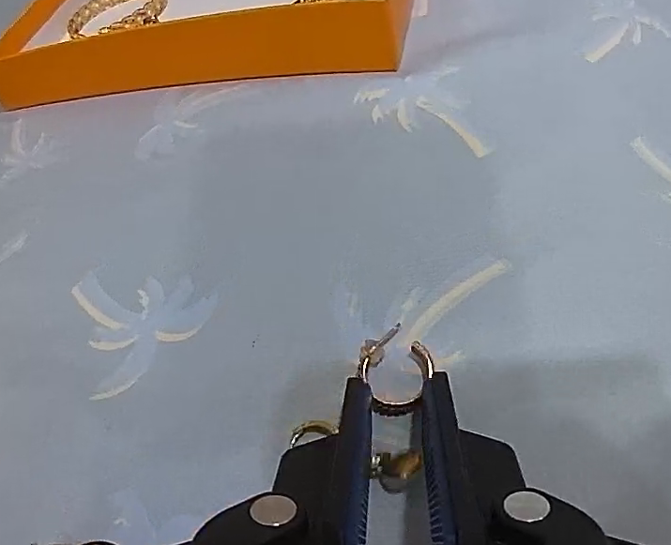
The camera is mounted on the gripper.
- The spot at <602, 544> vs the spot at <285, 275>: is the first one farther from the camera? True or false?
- false
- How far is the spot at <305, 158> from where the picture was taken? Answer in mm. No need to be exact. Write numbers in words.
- one hundred eighty-seven millimetres
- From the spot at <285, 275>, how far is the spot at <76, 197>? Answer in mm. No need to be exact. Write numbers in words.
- ninety-nine millimetres
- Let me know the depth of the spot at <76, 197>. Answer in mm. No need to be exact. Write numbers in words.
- two hundred three millimetres
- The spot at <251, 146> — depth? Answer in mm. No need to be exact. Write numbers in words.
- one hundred ninety-six millimetres
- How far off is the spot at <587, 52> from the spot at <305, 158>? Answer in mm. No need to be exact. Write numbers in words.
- one hundred thirteen millimetres
